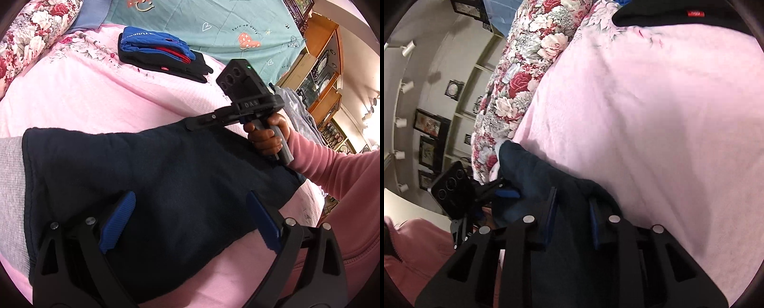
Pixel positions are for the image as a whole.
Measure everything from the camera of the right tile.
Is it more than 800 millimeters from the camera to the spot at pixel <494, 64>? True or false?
True
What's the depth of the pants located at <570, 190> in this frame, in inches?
5.1 inches
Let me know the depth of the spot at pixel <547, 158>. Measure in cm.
21.7 centimeters
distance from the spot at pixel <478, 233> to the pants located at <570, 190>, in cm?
8.6 centimeters
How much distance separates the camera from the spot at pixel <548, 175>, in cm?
16.3 centimeters
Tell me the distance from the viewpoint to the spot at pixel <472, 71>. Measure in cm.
161.3 centimeters
